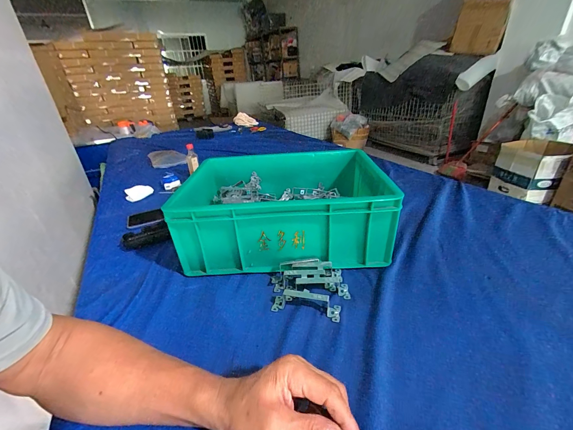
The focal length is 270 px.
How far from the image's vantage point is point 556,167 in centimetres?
157.9

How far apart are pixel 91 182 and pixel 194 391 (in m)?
1.644

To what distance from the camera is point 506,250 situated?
1.669ft

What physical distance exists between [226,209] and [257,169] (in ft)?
0.932

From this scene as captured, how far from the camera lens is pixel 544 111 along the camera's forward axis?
6.471 feet

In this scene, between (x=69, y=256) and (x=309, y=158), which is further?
(x=69, y=256)

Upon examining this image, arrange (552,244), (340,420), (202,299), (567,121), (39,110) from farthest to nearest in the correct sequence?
(567,121)
(39,110)
(552,244)
(202,299)
(340,420)

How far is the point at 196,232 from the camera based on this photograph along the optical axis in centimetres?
46.2

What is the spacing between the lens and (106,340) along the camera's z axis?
313mm

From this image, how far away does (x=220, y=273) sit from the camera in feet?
1.652

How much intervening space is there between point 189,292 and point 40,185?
1011 mm

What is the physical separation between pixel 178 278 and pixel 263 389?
326mm

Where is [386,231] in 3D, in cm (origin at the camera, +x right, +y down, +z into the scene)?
(17.5, 3.0, 46.8)

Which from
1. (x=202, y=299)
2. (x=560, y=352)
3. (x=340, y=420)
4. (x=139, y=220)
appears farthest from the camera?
(x=139, y=220)

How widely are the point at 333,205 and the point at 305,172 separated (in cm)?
28.2

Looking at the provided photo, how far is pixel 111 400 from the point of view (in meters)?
0.277

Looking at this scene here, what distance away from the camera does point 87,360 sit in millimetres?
294

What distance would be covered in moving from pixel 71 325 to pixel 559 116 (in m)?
2.723

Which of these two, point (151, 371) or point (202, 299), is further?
point (202, 299)

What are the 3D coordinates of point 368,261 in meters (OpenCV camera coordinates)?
(0.154, 0.087, 0.501)

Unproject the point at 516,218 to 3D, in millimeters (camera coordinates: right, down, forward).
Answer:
(531, 7, 616)

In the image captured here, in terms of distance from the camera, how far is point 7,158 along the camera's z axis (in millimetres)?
936
